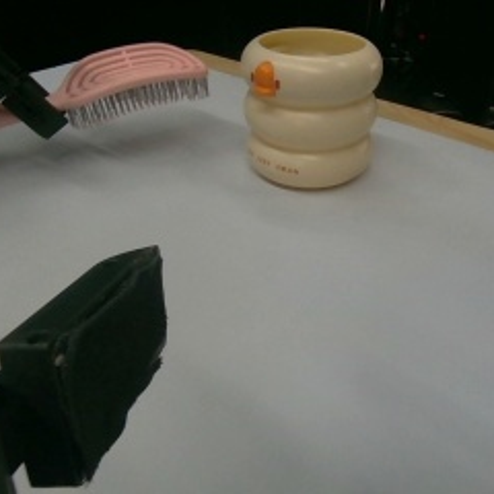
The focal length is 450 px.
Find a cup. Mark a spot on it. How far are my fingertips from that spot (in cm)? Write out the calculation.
Where the fingertips would meet: at (343, 272), depth ~ 11.2 cm
Cup: at (309, 103), depth ~ 29.8 cm
Ahead = object depth - fingertip depth = 29.8 - 11.2 = 18.6 cm
Right of the fingertips ~ -0.8 cm
Down from the fingertips ~ -10.2 cm
Total distance = sqrt(ahead**2 + right**2 + down**2) = sqrt(18.6**2 + (-0.8)**2 + (-10.2)**2) = 21.2 cm
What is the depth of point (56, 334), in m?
0.06
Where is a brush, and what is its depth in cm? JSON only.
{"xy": [134, 77], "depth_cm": 34.5}
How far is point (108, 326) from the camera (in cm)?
6.9
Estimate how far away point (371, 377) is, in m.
0.21
